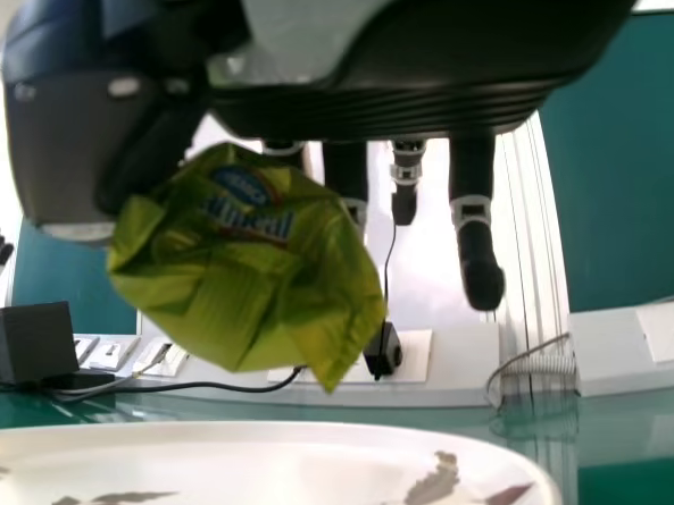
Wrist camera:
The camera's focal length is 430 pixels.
depth to the plate at (265, 457): 25.8 centimeters
pixel (476, 474) distance from the plate at (265, 457): 14.1 centimeters
foreground pick, pixel (572, 90) vs pixel (565, 440): pixel (565, 440)
distance pixel (398, 487) to pixel (80, 461): 18.6 centimeters
estimated depth of pixel (80, 461): 21.3 centimeters
camera-to-pixel (398, 487) distance: 18.2 centimeters
camera depth of pixel (504, 193): 57.3 centimeters
